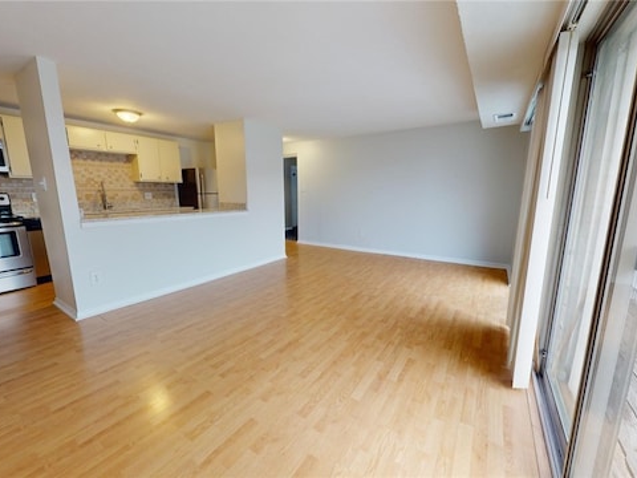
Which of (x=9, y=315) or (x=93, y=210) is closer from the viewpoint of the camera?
(x=9, y=315)

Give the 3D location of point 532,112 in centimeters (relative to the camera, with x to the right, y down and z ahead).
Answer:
(233, -138, 303)

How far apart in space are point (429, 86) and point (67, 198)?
3546mm

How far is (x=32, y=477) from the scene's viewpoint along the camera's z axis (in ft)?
3.91

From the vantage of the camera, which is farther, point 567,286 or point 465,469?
point 567,286

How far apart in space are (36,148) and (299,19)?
260 centimetres

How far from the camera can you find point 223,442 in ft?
4.47

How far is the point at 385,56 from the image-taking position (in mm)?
2199

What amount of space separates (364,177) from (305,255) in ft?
6.23

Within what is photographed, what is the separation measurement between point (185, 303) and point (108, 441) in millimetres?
1754

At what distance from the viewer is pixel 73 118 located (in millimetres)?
4036

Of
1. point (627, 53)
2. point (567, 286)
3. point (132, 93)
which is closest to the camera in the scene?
point (627, 53)

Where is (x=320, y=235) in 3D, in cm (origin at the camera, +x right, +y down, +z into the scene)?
(5, -8, 626)

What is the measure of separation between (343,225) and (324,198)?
2.32ft

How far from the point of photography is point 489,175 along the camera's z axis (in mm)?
4331

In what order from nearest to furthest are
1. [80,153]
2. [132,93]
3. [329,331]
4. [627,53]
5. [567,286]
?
[627,53] → [567,286] → [329,331] → [132,93] → [80,153]

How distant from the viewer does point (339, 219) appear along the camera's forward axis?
591 centimetres

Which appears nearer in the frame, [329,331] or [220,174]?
[329,331]

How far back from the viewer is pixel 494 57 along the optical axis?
5.72ft

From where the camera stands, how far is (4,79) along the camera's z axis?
2.67 meters

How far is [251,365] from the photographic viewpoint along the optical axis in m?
1.96

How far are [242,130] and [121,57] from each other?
6.40ft

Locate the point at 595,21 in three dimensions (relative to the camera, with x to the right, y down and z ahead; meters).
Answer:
(1.29, -1.01, 1.29)
